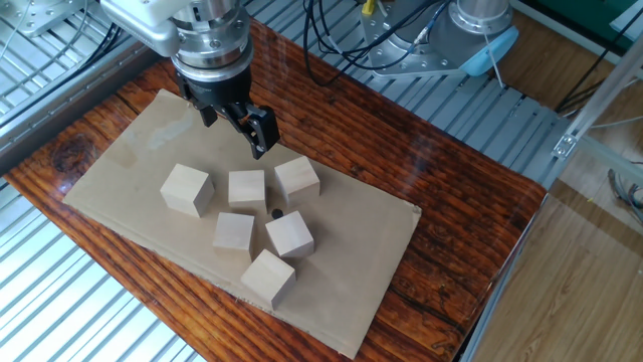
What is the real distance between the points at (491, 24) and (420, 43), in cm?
19.4
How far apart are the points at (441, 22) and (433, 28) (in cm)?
2.0
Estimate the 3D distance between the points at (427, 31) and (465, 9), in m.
0.117
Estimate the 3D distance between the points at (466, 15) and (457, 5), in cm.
2.7
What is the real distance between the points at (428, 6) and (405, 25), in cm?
7.1
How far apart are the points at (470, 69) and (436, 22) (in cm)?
11.3
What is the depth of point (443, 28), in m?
0.890
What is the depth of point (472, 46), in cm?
85.8
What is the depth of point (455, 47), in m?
0.883
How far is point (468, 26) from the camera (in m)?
0.828
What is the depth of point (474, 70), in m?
0.885
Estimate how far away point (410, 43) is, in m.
0.993
